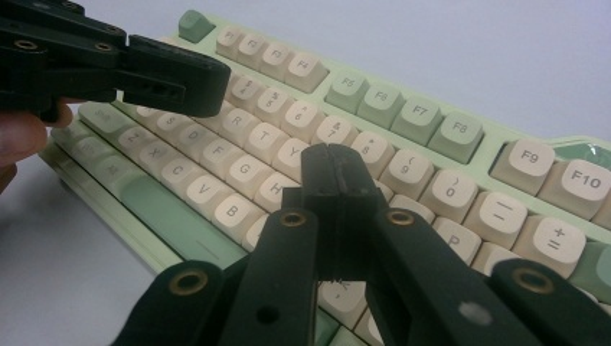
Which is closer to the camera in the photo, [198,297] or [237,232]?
[198,297]

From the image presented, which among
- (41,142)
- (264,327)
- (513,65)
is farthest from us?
(513,65)

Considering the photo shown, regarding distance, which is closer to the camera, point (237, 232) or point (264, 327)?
point (264, 327)

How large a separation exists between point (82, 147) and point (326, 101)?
0.438 ft

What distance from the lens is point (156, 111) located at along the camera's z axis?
173 mm

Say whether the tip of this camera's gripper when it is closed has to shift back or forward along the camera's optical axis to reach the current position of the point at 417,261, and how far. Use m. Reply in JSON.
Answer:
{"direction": "back", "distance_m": 0.056}

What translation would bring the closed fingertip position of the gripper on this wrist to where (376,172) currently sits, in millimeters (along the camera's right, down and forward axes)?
(22, -7, 22)

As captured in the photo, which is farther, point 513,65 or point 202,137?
point 513,65

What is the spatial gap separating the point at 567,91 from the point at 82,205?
294mm

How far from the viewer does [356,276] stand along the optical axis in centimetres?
8.1

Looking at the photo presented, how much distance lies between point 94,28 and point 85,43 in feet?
0.051

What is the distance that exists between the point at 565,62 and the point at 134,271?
0.283 meters

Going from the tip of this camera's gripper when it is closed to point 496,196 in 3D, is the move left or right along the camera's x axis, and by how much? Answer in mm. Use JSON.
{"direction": "right", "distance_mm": 64}

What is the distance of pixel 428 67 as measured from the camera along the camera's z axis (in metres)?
0.212

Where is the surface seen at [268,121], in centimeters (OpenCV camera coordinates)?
(-1.9, -2.6, 16.2)

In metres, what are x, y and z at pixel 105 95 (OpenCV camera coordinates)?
(-0.075, -0.029, 0.117)

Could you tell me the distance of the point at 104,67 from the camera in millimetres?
110

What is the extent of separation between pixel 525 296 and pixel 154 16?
339 millimetres

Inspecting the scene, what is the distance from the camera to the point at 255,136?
6.07 inches

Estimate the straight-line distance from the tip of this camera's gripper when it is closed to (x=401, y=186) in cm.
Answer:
3.6

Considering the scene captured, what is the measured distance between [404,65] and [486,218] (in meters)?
0.135

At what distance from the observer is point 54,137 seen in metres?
0.177

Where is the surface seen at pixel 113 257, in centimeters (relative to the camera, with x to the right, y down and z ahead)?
(-10.0, 4.4, 16.2)

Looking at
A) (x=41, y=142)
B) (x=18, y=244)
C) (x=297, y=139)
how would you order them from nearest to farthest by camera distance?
(x=41, y=142) < (x=297, y=139) < (x=18, y=244)

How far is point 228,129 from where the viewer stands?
15.9 cm

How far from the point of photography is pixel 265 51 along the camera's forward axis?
17.8 cm

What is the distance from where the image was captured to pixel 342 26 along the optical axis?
0.247m
